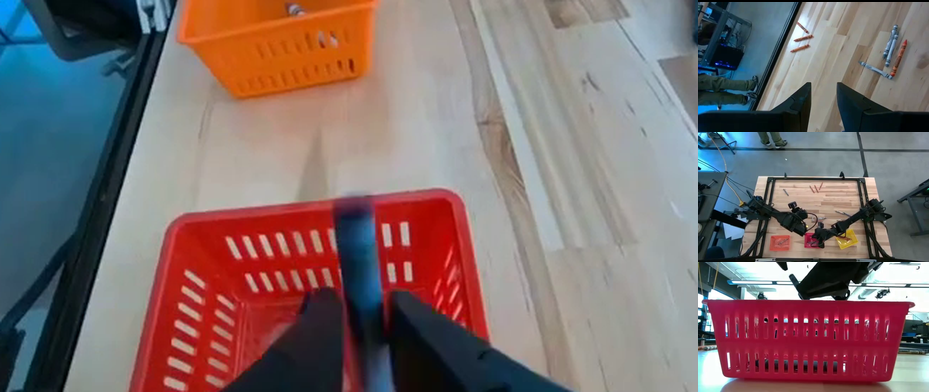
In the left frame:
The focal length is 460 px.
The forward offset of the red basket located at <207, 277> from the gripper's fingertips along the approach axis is 7.9cm.
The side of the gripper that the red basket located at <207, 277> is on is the left.
